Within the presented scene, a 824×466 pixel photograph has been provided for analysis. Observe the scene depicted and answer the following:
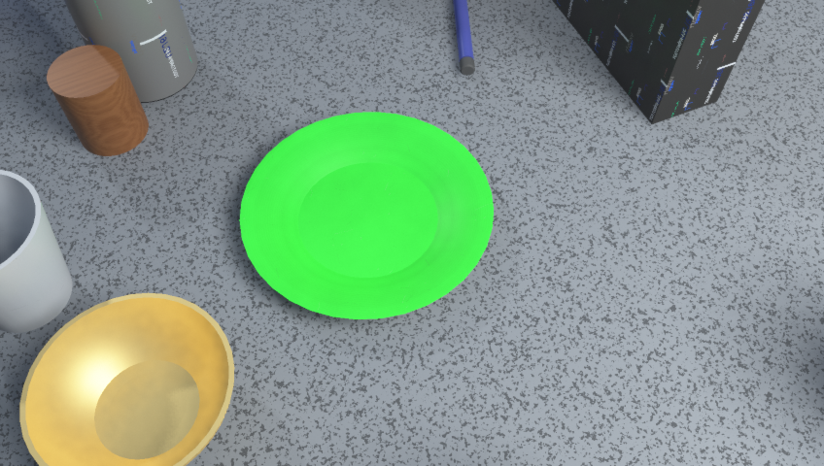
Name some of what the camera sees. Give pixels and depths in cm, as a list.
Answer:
- cylinder (98,99): 51.1 cm

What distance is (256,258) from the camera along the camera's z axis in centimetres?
48.8

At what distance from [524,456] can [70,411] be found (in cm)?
26.0

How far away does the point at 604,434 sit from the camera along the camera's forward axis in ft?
1.446

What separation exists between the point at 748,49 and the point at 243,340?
456mm

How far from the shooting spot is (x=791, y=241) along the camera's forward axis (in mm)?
514

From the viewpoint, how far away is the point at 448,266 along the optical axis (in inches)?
19.22

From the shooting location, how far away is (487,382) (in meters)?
0.458

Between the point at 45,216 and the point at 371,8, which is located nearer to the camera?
the point at 45,216

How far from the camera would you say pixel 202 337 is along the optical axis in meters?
0.451

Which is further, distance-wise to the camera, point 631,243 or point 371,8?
point 371,8

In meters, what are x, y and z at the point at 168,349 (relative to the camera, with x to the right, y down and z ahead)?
(-0.147, 0.070, 0.462)

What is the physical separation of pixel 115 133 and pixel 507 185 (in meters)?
0.280

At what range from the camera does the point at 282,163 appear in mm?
534

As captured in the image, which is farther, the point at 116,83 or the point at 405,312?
the point at 116,83

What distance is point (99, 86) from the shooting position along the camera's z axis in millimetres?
511

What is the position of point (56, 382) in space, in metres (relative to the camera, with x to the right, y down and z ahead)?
(-0.203, 0.086, 0.435)

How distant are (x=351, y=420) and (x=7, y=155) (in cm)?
32.8
